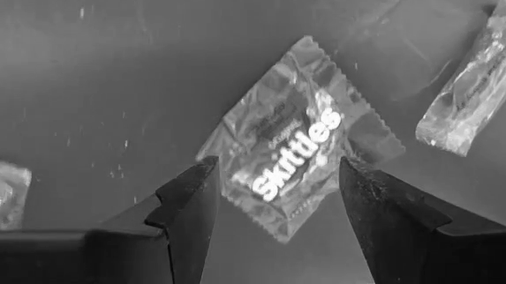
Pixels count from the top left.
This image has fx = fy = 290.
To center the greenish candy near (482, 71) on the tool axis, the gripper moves 9.4 cm to the right and 3.2 cm up.
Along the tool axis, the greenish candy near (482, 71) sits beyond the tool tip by 3.9 cm.
